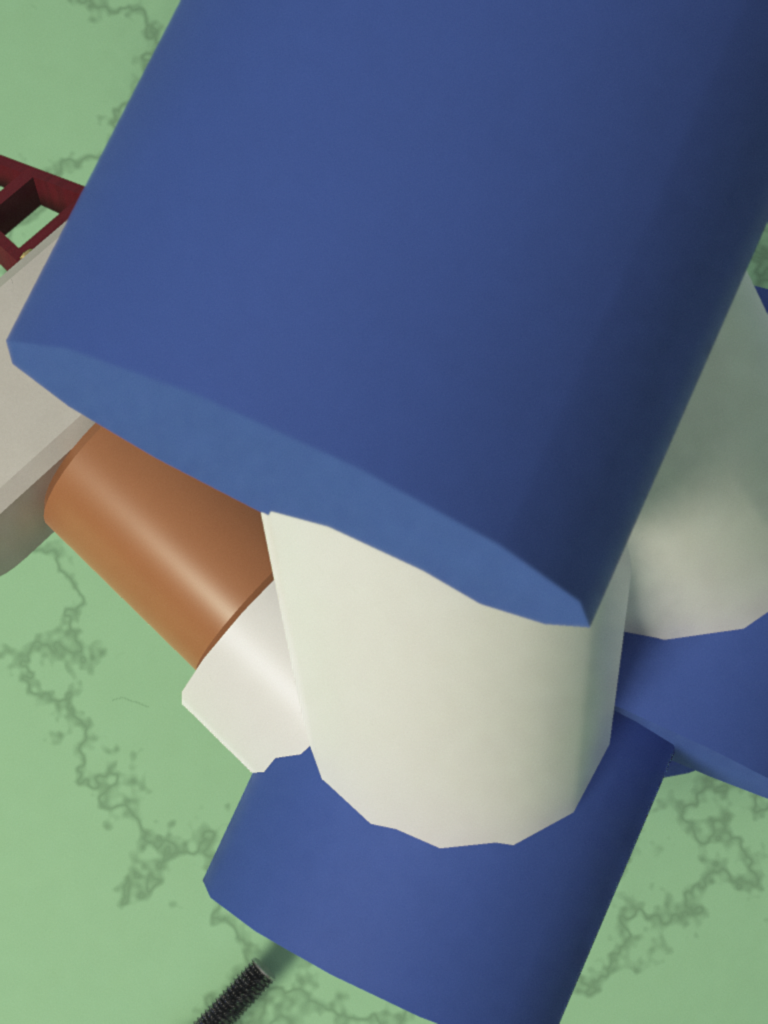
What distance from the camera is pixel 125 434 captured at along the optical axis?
269mm

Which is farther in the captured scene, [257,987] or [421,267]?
[257,987]

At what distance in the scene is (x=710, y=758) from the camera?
1.243 ft

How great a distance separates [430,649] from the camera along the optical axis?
28.7 cm

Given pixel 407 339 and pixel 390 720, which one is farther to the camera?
pixel 390 720

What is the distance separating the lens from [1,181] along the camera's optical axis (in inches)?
17.73

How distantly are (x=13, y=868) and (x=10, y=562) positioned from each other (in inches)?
7.08

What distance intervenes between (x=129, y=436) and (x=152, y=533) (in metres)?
0.126

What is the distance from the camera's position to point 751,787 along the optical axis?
1.348 feet

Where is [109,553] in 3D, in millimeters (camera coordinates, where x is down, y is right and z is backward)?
(11, -75, -402)

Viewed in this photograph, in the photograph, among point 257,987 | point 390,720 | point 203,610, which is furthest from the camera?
point 257,987

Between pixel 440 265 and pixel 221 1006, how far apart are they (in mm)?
409

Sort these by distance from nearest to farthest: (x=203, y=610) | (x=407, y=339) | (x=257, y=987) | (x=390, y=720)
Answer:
(x=407, y=339), (x=390, y=720), (x=203, y=610), (x=257, y=987)

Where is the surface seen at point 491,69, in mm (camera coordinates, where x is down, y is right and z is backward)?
(-60, 15, -198)

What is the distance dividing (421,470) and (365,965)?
197 millimetres

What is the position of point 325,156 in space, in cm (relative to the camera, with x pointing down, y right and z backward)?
(-4.8, -0.8, -19.7)

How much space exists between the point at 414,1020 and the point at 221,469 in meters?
0.359

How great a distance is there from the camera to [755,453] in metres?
0.300

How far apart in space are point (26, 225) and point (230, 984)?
311 millimetres

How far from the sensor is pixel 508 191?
0.647ft

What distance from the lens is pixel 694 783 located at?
1.851 ft

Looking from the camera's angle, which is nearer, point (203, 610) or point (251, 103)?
point (251, 103)

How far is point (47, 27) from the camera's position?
2.011 ft
